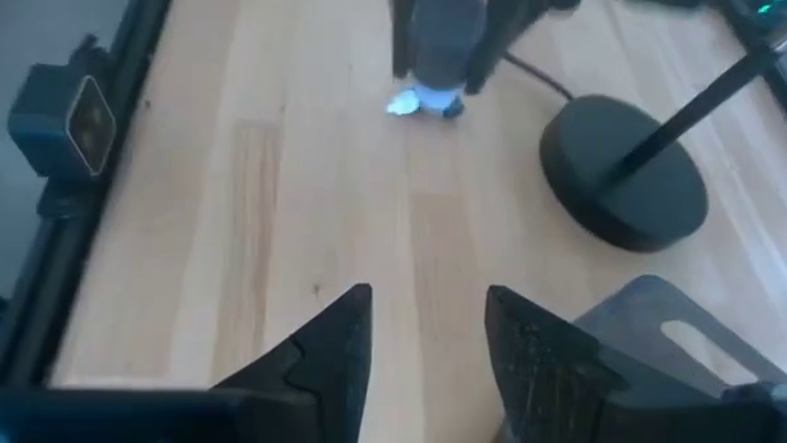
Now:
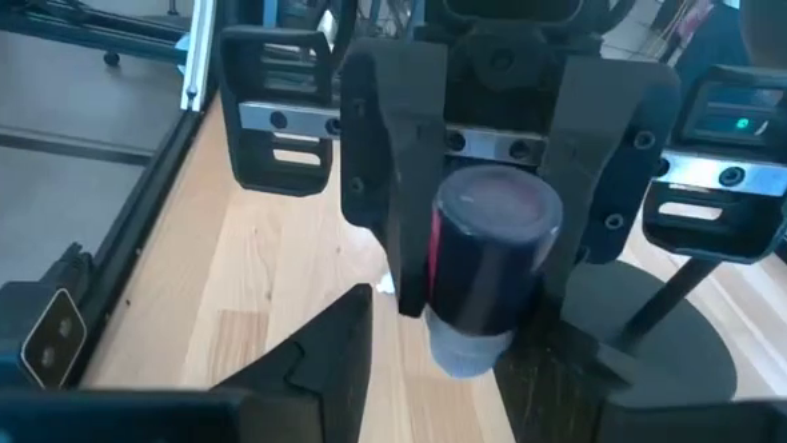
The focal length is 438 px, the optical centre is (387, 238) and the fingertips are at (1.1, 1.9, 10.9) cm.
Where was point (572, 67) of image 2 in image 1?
out of view
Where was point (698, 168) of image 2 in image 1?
out of view
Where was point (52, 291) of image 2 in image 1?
[81, 76]
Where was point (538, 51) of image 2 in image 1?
out of view
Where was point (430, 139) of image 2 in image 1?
out of view
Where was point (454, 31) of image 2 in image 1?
out of view
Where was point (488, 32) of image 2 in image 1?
out of view
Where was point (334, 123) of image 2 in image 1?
out of view
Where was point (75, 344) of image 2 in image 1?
[107, 135]
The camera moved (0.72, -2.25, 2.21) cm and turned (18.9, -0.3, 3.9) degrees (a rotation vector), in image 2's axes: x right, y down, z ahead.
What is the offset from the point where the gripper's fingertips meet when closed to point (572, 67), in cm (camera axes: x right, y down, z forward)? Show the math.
Same point in image 1: out of view, so can't triangulate
Estimated depth ~ 11.7 cm
Right of the camera = (x - centre x) * depth / focal length = (572 - 387) * 11.7 / 438 = 4.9 cm
Down from the camera = (y - centre y) * depth / focal length = (67 - 238) * 11.7 / 438 = -4.6 cm
Offset = (right, down, depth) - fingertips = (4.9, -4.6, 11.7) - (1.1, 1.9, 10.9) = (3.8, -6.5, 0.8) cm
Would the fingertips close on that exact spot? no
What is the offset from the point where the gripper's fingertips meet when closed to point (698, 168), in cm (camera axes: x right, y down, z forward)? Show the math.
Same point in image 1: out of view, so can't triangulate
Estimated depth ~ 13.3 cm
Right of the camera ~ 9.6 cm
Down from the camera ~ -2.1 cm
Offset = (right, down, depth) - fingertips = (9.6, -2.1, 13.3) - (1.1, 1.9, 10.9) = (8.5, -4.0, 2.4) cm
Would the fingertips close on that exact spot? no
